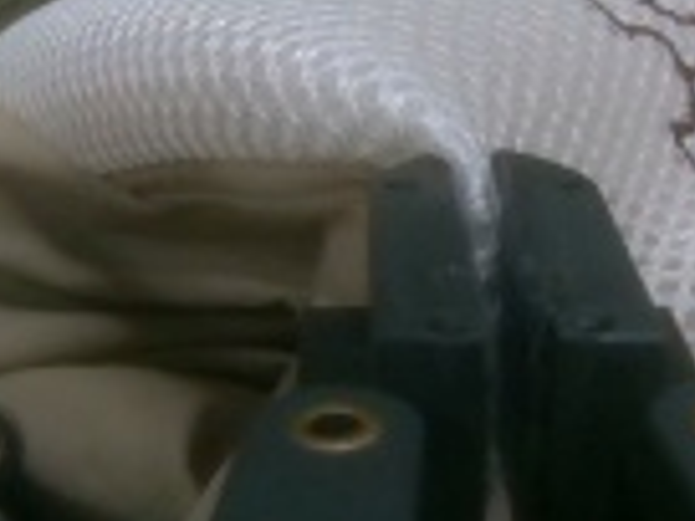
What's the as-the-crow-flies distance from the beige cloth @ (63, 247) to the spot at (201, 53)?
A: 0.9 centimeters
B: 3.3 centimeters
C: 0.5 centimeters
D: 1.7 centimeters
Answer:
B
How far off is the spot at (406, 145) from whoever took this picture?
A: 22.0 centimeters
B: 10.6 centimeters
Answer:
B
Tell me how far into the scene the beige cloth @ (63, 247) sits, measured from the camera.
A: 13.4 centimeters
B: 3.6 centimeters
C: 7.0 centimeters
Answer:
A
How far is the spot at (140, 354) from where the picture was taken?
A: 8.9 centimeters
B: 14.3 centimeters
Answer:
B
